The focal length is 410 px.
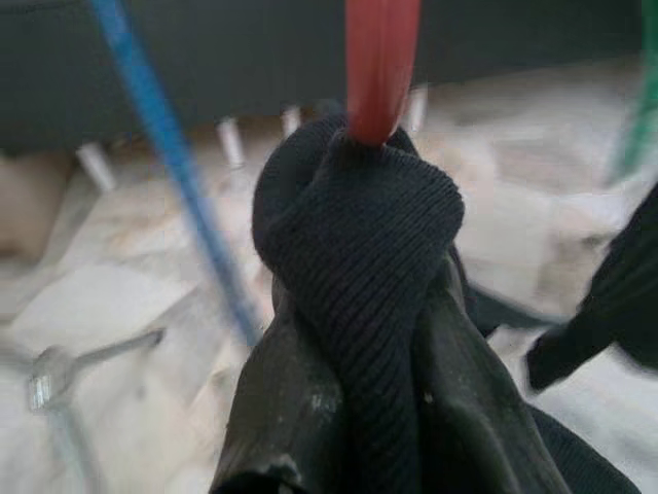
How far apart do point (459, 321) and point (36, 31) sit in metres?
1.086

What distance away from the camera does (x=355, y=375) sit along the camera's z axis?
55 millimetres

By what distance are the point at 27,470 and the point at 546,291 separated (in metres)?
1.105

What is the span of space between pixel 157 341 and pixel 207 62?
2.084 feet

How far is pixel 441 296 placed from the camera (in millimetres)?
68

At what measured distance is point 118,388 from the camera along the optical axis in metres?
0.854

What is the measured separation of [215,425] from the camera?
0.800 metres

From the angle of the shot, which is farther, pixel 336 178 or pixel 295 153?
pixel 295 153

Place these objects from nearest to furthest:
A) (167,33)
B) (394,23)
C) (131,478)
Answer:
(394,23) < (131,478) < (167,33)

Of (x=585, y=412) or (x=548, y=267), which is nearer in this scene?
(x=585, y=412)

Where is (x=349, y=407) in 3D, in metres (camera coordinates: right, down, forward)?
(0.002, 0.021, 0.056)

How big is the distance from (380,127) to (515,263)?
40.08 inches

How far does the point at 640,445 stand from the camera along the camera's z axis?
0.726 meters

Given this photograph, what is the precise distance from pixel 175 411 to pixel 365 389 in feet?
2.889

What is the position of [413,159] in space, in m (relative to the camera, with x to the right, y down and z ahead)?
(0.014, -0.015, 0.070)

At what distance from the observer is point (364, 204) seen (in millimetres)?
64

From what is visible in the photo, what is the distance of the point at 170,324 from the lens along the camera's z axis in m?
0.941

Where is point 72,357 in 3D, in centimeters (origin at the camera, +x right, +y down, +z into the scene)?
(-38.9, 16.2, 62.2)

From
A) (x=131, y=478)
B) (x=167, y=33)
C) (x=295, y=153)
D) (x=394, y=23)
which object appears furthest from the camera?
(x=167, y=33)

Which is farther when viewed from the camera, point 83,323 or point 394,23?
point 83,323

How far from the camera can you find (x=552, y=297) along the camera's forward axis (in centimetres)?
91.1

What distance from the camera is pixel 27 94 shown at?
91.3 centimetres

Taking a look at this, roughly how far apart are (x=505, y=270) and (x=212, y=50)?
83.5 centimetres
